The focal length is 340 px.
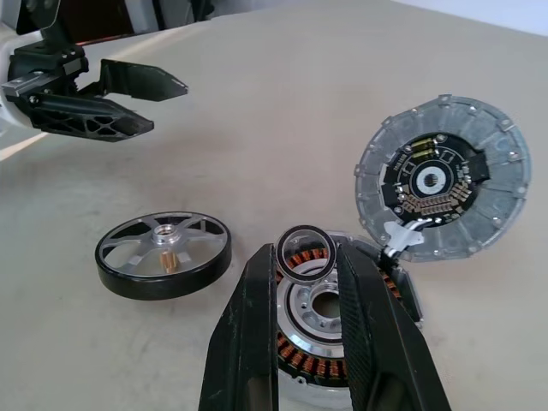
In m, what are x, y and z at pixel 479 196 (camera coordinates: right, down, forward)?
(0.104, -0.004, 0.165)

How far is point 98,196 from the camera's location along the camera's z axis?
0.316 meters

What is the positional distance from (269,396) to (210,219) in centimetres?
19.7

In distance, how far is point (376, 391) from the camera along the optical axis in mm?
61

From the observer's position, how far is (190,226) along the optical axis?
23.8 centimetres

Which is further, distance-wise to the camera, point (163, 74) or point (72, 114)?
point (163, 74)

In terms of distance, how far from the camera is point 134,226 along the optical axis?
0.780 ft

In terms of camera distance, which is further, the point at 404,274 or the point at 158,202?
the point at 158,202

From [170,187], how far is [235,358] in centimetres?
26.5

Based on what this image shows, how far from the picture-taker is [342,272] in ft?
0.301

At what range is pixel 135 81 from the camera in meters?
0.277

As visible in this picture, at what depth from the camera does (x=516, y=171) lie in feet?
0.500

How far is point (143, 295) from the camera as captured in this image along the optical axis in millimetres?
183

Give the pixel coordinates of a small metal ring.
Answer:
(301, 279)

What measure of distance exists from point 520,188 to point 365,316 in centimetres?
12.8

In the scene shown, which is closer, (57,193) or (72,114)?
(72,114)

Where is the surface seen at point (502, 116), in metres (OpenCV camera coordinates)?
(0.111, -0.042, 0.158)

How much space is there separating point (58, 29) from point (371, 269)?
270 mm
